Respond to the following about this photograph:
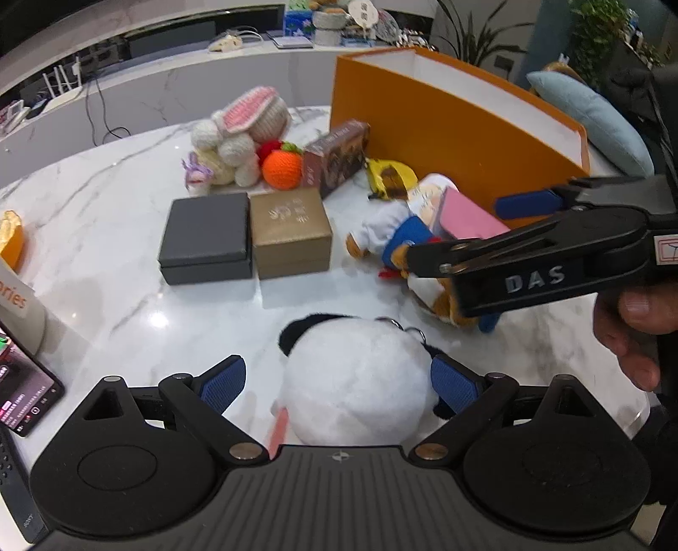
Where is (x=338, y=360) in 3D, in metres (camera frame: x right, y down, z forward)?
(0.000, 0.035, 0.141)

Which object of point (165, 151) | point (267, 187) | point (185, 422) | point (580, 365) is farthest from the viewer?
point (165, 151)

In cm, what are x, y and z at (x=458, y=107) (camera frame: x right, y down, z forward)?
(11.5, -16.8, 25.3)

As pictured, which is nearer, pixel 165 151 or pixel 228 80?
pixel 165 151

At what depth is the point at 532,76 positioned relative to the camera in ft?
2.121

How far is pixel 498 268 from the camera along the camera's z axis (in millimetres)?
103

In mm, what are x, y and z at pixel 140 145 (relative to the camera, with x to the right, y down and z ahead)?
(-288, -199, 360)

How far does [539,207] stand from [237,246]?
0.221 metres

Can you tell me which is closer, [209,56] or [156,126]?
[209,56]

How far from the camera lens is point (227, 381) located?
113mm

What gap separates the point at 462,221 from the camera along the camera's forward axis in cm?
25.8

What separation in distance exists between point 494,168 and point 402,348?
0.757 feet

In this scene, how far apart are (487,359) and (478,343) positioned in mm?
16

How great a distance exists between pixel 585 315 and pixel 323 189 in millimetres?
309

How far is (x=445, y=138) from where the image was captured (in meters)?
0.287

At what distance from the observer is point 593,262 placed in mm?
83

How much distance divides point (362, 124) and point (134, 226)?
0.857ft

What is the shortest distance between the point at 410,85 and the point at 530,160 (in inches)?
5.45

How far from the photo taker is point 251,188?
313mm

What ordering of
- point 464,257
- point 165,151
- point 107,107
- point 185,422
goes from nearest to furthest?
point 185,422 → point 464,257 → point 165,151 → point 107,107

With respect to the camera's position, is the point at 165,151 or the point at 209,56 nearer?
the point at 165,151

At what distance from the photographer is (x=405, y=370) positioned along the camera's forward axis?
0.137 m

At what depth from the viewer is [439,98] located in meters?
0.260
